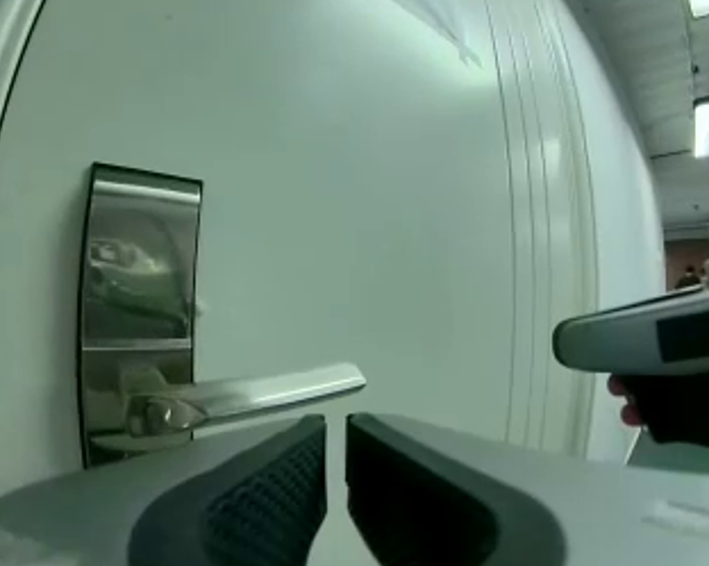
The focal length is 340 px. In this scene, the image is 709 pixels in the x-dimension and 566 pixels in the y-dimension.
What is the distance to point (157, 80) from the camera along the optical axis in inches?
7.00

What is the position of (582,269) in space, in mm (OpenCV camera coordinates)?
(523, -20, 722)

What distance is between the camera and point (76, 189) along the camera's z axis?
152 mm

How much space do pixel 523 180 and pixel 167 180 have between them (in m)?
0.533

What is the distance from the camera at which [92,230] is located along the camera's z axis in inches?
6.19

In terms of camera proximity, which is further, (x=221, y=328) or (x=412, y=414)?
(x=412, y=414)

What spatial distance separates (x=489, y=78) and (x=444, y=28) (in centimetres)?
12.0

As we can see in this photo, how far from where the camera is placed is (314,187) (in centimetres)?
26.5

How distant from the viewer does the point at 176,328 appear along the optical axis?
0.193 m

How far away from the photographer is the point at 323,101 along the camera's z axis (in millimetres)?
267

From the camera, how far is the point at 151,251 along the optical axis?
181 mm

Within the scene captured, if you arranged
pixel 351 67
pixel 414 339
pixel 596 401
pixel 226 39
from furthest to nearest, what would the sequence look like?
pixel 596 401 > pixel 414 339 > pixel 351 67 > pixel 226 39

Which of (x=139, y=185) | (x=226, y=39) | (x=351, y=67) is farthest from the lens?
(x=351, y=67)

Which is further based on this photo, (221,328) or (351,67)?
(351,67)

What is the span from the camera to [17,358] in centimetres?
13.5

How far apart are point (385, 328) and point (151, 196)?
22.6 centimetres

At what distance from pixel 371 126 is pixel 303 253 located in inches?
5.74

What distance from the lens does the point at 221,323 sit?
21.9 centimetres

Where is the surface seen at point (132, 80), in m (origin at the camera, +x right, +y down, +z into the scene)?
(-0.140, -0.126, 0.167)

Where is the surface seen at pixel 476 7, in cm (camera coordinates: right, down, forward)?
(22.1, -46.0, 46.3)

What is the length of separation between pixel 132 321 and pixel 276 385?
90mm

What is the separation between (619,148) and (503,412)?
4.556ft

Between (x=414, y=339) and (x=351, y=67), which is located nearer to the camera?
(x=351, y=67)
